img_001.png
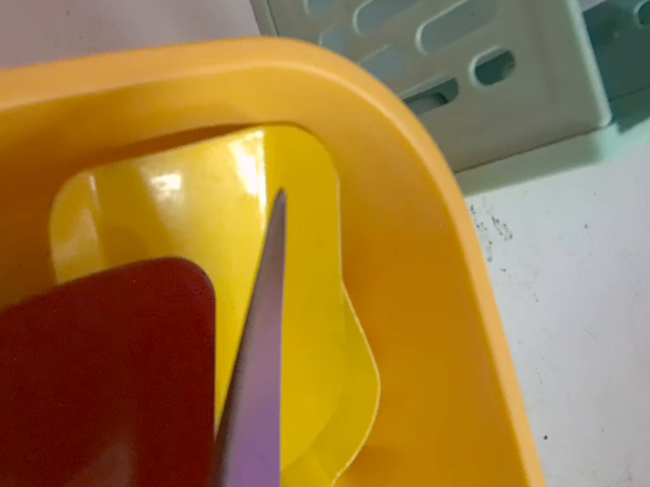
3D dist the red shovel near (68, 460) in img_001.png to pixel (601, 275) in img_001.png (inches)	10.3
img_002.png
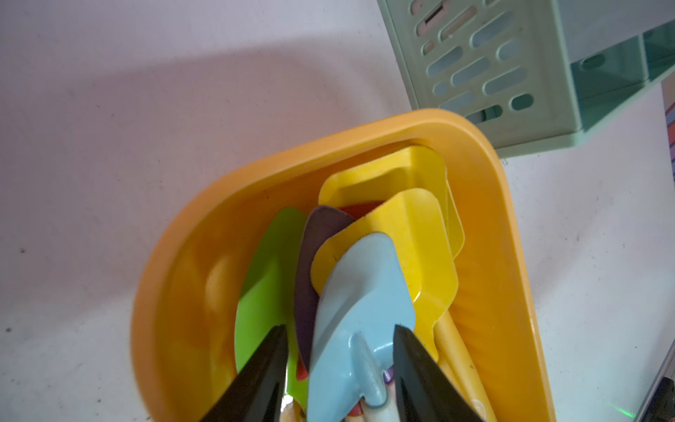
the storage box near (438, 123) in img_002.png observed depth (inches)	4.1
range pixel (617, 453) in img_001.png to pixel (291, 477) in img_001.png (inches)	7.4
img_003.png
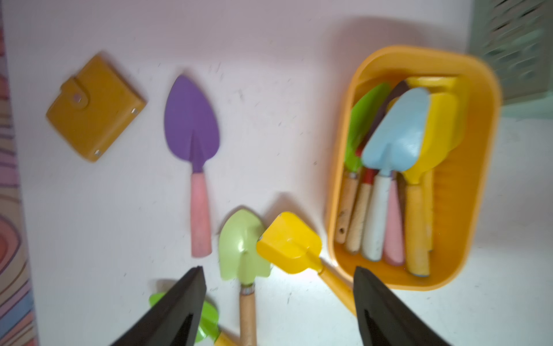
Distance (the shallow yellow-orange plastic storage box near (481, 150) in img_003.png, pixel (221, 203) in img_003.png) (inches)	12.6
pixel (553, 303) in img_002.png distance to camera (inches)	10.4
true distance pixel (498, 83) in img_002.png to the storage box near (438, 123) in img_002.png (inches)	2.1
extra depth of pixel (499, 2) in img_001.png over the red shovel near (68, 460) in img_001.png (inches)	1.6
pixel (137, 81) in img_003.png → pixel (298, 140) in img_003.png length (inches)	8.9
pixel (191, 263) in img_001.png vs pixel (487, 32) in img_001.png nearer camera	pixel (191, 263) in img_001.png
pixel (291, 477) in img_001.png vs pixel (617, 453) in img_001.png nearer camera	pixel (291, 477) in img_001.png
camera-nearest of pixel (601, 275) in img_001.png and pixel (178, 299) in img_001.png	pixel (178, 299) in img_001.png
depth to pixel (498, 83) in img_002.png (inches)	4.9
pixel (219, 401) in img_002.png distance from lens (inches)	2.4
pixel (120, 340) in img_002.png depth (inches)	4.4
